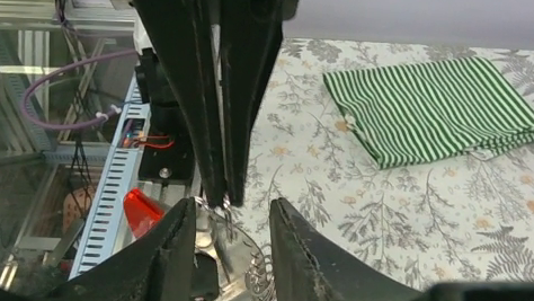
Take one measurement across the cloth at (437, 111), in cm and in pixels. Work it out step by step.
Real size ≈ 27.4 cm
Edge pixels: (347, 121), (526, 103)
Apparent size = √((526 − 347)² + (121 − 103)²) = 180 px
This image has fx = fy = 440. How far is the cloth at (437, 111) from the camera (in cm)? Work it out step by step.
Depth = focal length × real size / apparent size = 440 × 27.4 / 180 = 67.0 cm
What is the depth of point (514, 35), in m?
0.82
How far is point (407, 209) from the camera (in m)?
0.55
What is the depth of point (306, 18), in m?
0.82
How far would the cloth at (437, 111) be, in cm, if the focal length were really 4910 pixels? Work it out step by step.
Depth = focal length × real size / apparent size = 4910 × 27.4 / 180 = 747.4 cm
